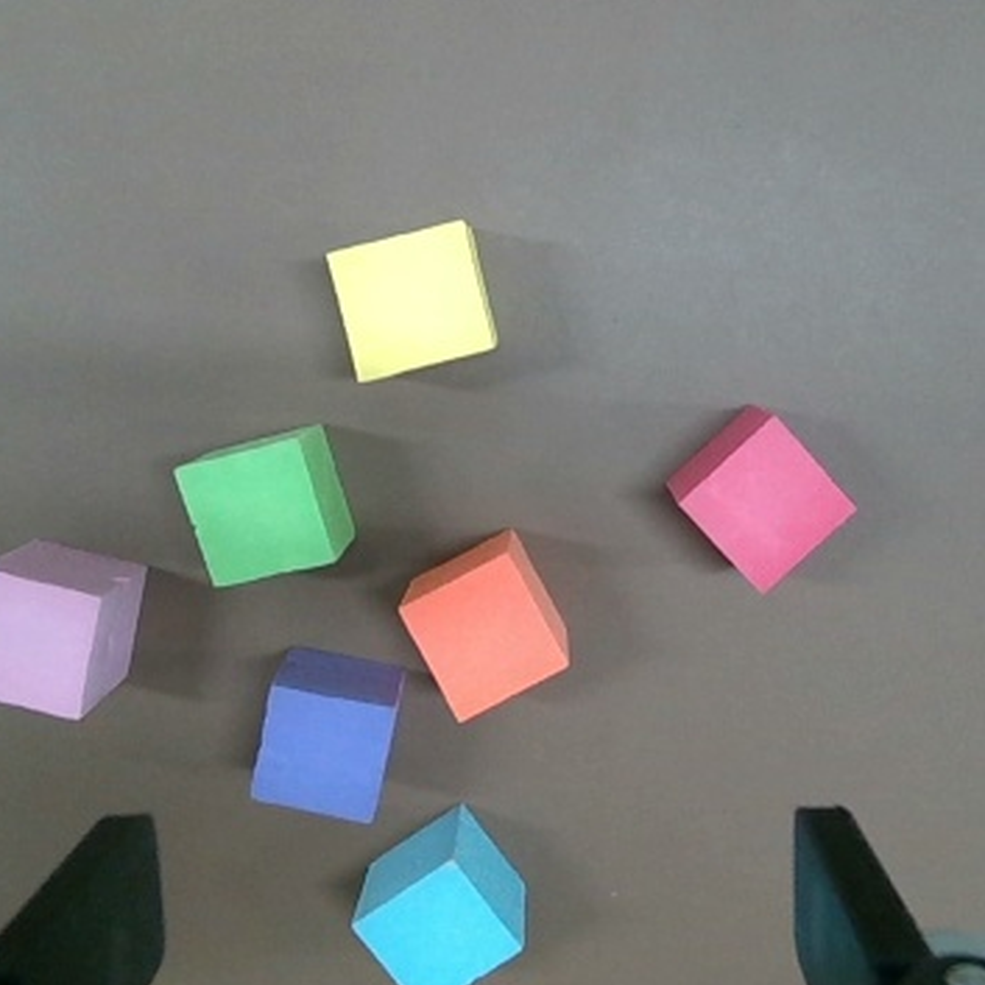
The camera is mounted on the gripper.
left or right: which way should the green block near (269, 509) move to be centred horizontally in the shot? right
Does the yellow block near (411, 288) have a width below 30 mm? no
Horizontally in the photo, is the path from the yellow block near (411, 288) to the pink block near (57, 609) to the right or to the left? left
Which way, up or down in the image, would the yellow block near (411, 288) have to slide to end up at the green block near (269, 509)? down
In image coordinates, must the pink block near (57, 609) move up or down to reach the yellow block near (411, 288)? up
